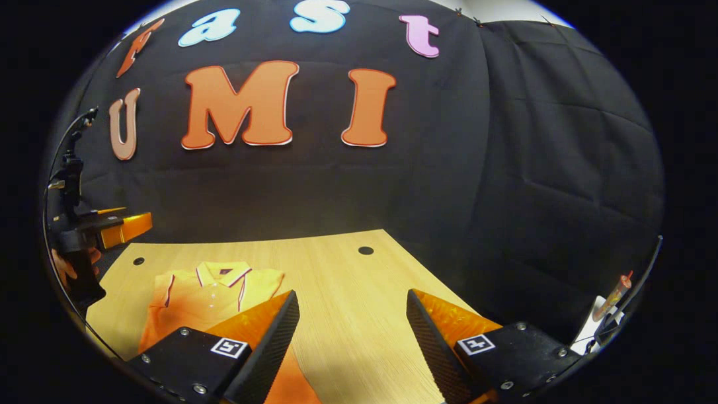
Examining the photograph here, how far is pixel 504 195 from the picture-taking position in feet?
2.227

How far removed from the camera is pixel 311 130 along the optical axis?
577mm

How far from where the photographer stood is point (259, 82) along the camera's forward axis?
1.470 ft

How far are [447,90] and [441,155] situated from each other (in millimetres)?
286

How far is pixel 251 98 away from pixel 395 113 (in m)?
0.446

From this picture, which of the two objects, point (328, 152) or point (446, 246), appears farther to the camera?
point (446, 246)

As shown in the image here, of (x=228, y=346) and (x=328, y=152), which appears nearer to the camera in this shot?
(x=228, y=346)

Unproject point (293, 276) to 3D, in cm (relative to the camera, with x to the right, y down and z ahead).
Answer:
(-18.1, 23.4, 53.5)

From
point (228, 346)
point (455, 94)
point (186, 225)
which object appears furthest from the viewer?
point (455, 94)

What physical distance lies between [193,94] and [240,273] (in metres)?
0.607

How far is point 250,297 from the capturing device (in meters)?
0.411

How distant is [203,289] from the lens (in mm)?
394

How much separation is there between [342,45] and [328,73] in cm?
12.2

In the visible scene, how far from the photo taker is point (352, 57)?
1.628 feet

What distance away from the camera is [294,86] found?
492 millimetres

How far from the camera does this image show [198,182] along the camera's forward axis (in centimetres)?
52.2

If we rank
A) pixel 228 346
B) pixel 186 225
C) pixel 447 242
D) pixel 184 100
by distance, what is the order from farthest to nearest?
pixel 447 242 > pixel 186 225 > pixel 184 100 > pixel 228 346

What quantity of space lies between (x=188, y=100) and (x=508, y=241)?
1231 millimetres

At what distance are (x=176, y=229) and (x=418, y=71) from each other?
1069 mm

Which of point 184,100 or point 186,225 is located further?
point 186,225

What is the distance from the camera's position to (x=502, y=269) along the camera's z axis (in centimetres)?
69.9

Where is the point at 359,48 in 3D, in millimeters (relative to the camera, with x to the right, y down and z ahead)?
(10, -531, 485)

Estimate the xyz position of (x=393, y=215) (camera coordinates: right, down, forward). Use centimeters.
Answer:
(13.7, 6.3, 84.0)
